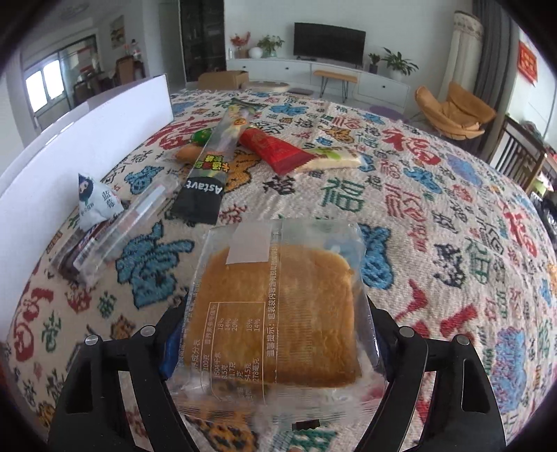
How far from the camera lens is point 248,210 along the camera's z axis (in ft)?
0.627

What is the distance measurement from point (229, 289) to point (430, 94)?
7.306 feet

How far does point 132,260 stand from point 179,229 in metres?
0.052

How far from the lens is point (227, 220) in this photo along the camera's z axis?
0.603 feet

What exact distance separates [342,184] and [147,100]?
33.4 centimetres

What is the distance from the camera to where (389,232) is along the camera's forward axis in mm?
167

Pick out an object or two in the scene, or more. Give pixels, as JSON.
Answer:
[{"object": "clear-wrapped square golden cake", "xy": [279, 313]}]

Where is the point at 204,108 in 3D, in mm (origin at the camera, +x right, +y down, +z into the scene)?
(-152, -258, 387)

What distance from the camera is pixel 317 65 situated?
1976 millimetres

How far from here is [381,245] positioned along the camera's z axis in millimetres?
163

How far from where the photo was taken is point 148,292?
0.137 m

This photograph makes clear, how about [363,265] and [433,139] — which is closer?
[363,265]

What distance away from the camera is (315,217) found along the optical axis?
185 mm

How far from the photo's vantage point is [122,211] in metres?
0.168

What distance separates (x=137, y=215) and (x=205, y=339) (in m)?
0.157

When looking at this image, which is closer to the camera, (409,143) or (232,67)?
(409,143)

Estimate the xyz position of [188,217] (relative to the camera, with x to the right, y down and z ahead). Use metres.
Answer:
(-0.078, -0.011, 0.183)

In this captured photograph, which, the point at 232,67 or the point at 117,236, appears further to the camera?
the point at 232,67
